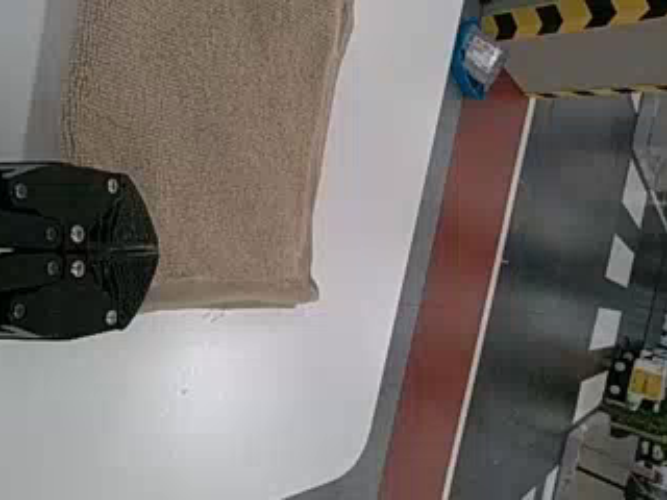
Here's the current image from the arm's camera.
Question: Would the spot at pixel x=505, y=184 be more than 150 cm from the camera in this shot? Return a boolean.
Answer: true

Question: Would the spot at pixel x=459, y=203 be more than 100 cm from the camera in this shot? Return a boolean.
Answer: true

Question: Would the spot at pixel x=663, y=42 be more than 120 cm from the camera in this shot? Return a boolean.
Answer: true

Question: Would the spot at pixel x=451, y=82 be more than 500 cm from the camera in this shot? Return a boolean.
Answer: false

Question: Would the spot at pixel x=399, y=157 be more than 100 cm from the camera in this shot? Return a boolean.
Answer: false

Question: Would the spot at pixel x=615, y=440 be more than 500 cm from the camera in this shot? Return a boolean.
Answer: true

